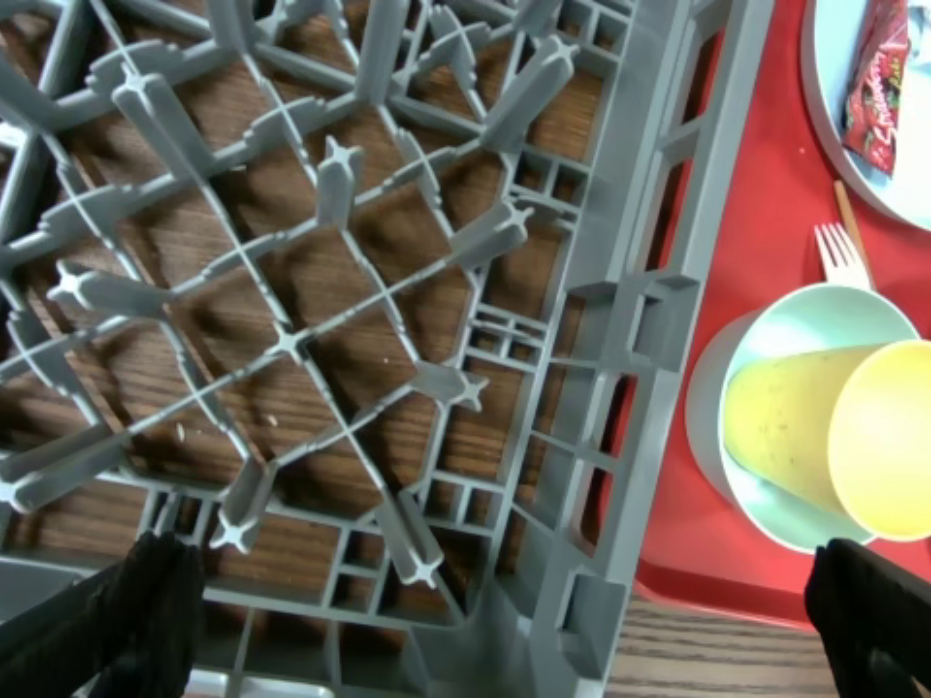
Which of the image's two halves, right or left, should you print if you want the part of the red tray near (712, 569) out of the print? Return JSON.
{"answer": "left"}
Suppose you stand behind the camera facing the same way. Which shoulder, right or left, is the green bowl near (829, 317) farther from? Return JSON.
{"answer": "left"}
